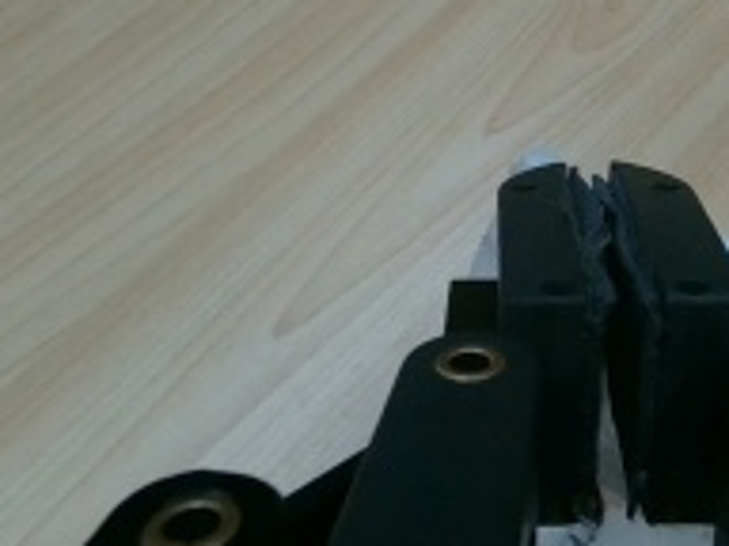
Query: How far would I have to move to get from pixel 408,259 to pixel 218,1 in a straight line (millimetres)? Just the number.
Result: 117
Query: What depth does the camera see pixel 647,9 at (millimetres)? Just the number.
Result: 234
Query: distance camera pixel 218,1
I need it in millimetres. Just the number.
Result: 268
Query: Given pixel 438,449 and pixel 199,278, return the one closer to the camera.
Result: pixel 438,449
